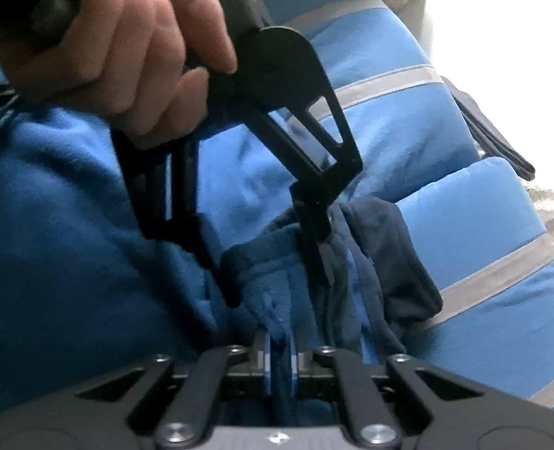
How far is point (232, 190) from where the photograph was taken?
29.0 cm

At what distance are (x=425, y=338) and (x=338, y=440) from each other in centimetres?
45.3

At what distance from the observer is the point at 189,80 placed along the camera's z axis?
130 millimetres

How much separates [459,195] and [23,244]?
544 mm

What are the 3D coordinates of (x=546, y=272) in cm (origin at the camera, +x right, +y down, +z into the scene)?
(41.6, 6.5, 40.6)

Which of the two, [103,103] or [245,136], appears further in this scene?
[245,136]

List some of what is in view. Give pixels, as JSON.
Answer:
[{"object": "cuff", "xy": [274, 262]}]

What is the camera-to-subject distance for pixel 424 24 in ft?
2.87

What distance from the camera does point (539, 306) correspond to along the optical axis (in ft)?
1.29

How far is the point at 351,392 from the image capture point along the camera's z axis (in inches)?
2.66

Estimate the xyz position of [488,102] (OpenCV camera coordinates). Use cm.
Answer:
(56.5, -34.0, 75.3)

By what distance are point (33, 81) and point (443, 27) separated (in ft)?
3.64

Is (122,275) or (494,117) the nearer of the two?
(122,275)

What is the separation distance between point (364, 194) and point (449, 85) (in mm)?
380

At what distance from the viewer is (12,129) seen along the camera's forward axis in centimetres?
15.8

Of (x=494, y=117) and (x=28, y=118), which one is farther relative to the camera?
(x=494, y=117)

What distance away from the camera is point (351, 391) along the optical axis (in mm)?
68

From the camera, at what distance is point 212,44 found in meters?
0.13
